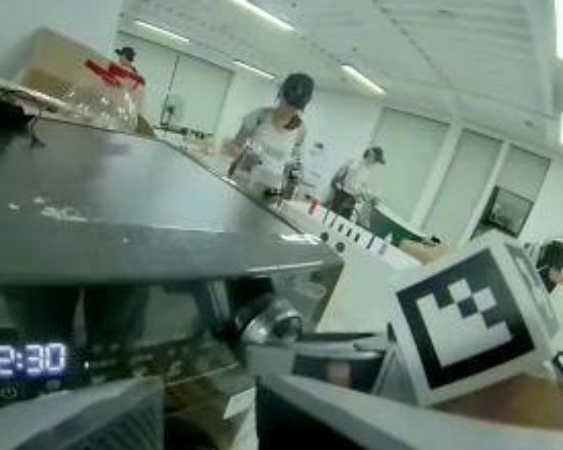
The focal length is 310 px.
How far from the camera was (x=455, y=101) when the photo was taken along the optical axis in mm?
4713

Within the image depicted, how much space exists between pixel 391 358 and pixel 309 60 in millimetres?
5958

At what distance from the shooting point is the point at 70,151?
1.098 ft

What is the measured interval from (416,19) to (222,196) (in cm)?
367.8

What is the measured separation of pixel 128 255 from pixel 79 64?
4.536ft

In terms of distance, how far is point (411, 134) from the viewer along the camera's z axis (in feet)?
18.48

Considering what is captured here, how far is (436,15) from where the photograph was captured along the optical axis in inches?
106.30

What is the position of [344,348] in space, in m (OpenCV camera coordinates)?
(0.038, 0.071, 0.177)

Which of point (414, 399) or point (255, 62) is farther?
point (255, 62)

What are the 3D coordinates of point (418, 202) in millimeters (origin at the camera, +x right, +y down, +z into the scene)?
(2505, -408, 5666)

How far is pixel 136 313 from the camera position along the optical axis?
161mm

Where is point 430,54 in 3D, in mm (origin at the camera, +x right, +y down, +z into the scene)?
(1951, -2115, 3617)

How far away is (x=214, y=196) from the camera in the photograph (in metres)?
0.37

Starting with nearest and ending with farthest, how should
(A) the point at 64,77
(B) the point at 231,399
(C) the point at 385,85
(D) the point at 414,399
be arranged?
(D) the point at 414,399 → (B) the point at 231,399 → (A) the point at 64,77 → (C) the point at 385,85

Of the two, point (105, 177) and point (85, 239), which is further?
point (105, 177)

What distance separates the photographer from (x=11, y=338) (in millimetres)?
113

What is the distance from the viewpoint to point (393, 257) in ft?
10.01

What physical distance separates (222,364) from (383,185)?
600.4 cm

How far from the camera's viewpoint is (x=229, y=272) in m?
0.20

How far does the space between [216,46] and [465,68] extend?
4364mm

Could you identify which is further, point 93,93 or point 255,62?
point 255,62

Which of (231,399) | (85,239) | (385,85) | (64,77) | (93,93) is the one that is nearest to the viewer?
(85,239)

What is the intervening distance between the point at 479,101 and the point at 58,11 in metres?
5.16
